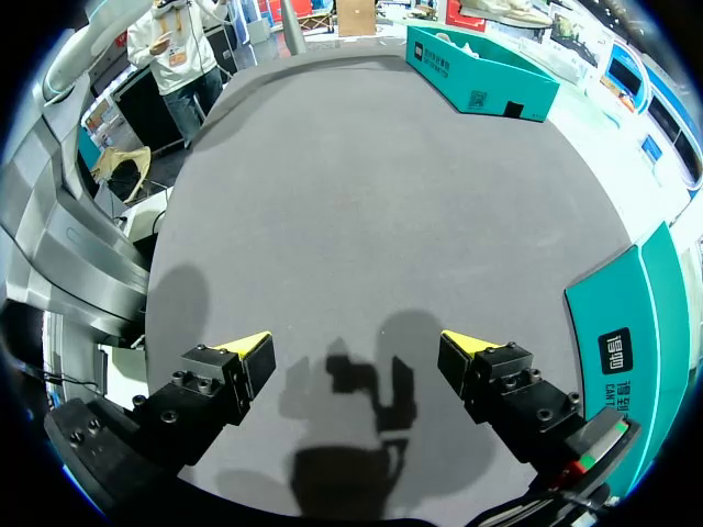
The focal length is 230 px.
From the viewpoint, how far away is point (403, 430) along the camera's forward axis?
18.1cm

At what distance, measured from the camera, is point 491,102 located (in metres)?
0.37

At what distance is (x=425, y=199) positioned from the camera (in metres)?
0.30

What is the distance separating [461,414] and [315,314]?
0.642 ft

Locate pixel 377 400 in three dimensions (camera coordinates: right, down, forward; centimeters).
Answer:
(2.1, 14.8, 19.9)

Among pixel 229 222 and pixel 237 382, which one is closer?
pixel 237 382

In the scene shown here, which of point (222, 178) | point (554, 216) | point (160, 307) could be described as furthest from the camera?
point (222, 178)

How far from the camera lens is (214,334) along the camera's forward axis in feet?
0.77

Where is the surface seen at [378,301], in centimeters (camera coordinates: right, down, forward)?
(2.3, 5.2, 24.5)

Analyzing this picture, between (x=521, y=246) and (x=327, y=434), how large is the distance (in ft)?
1.08

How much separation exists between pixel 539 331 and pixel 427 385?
0.521 ft

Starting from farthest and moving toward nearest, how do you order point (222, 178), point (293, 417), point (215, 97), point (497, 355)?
point (215, 97) → point (222, 178) → point (293, 417) → point (497, 355)

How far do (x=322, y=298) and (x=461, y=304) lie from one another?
0.15m

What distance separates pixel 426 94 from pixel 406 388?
56.7 centimetres

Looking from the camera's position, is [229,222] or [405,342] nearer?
[405,342]

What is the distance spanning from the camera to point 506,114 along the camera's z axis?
391 millimetres

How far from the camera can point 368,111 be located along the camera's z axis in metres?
0.41

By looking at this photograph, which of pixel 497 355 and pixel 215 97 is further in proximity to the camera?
pixel 215 97

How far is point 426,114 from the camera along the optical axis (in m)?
0.40

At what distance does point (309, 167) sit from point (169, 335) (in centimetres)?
32.8

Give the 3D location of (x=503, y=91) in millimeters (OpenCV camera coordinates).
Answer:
(317, -347, 336)

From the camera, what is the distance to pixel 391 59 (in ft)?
1.86

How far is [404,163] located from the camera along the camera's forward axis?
33.3 cm
